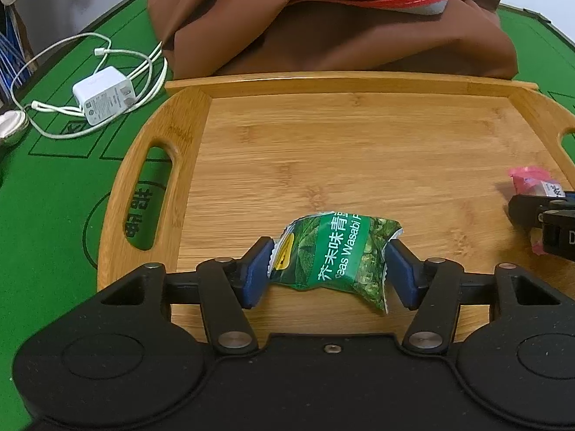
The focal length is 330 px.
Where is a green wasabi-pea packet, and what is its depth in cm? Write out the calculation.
Position in the image: (334, 258)
Opposite edges: (327, 289), (342, 213)
Size in pixels = √((342 − 327)² + (289 − 213)²) = 77 px
Real size ≈ 3.7 cm
Distance from the camera = focal length × real size / size in pixels = 330 × 3.7 / 77 = 15.9 cm
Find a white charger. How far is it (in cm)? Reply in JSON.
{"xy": [103, 102], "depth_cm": 24.3}
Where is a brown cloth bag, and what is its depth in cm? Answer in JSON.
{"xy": [334, 23], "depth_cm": 25.8}
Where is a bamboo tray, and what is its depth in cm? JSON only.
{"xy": [378, 154], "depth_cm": 23.0}
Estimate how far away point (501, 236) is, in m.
0.185
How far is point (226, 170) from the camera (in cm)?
21.0
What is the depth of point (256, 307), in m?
0.149
